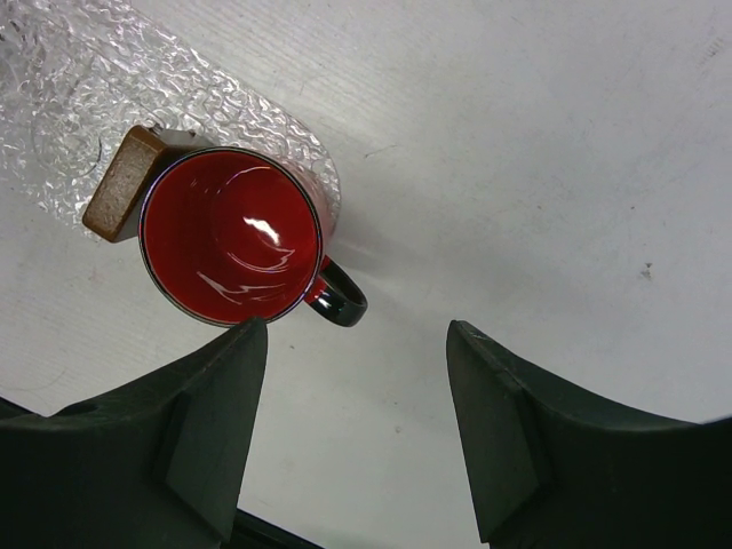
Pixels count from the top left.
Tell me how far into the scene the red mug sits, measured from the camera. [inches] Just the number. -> 11.5
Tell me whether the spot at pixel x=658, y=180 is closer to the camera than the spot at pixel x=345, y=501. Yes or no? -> Yes
